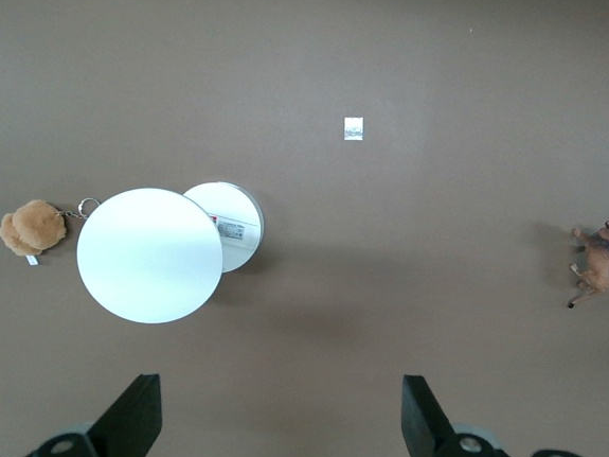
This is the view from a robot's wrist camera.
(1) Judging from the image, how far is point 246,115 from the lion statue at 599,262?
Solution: I'd say 492 mm.
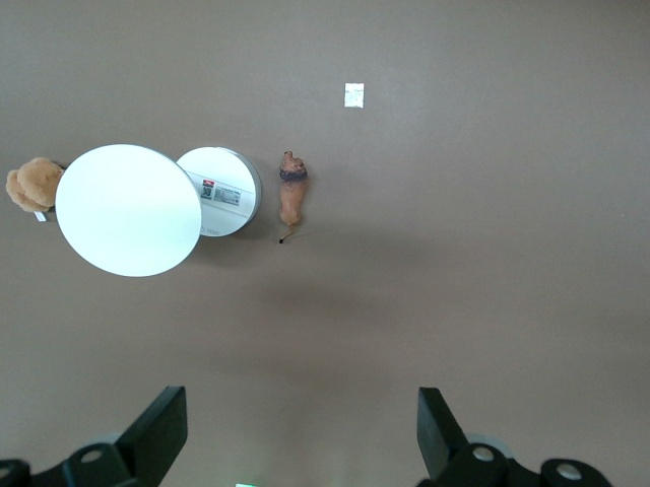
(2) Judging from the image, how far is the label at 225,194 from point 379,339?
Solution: I'd say 306 mm.
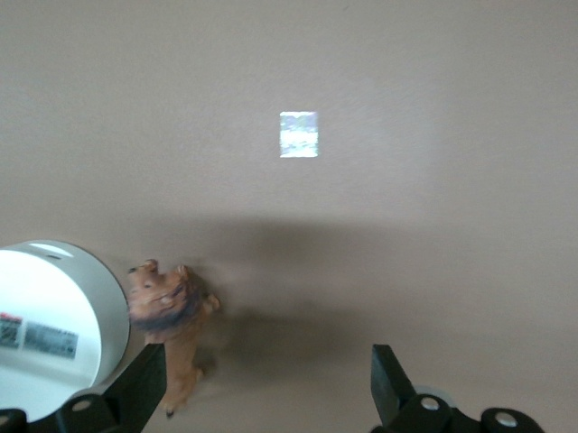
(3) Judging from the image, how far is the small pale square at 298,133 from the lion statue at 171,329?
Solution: I'd say 141 mm.
